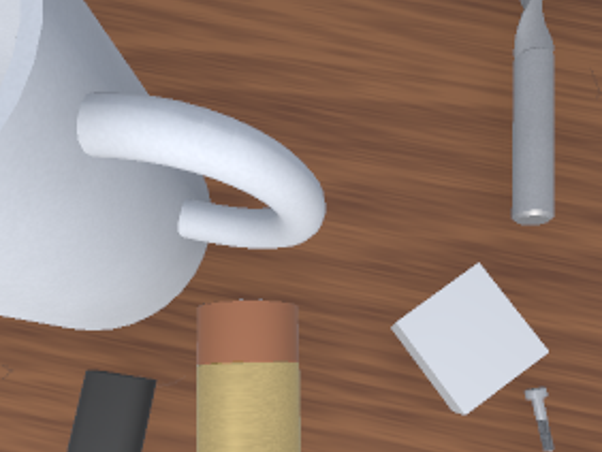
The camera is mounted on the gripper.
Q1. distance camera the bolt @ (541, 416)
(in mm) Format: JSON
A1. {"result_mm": 127}

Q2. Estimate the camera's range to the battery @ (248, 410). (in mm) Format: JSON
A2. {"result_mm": 114}

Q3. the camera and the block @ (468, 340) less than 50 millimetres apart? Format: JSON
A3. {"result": false}

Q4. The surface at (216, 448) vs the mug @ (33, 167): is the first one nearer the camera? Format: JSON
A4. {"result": false}

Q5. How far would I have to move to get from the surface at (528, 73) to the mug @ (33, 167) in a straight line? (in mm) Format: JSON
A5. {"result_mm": 131}

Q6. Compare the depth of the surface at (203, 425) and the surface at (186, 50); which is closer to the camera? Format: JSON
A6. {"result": "surface at (203, 425)"}

